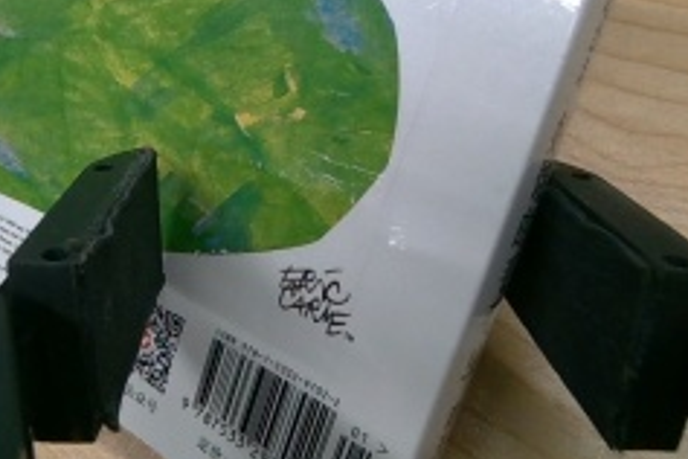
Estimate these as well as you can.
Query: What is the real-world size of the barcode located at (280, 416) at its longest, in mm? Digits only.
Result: 20
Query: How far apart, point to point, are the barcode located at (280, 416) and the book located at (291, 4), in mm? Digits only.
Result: 55
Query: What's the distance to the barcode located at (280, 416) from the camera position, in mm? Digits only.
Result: 86
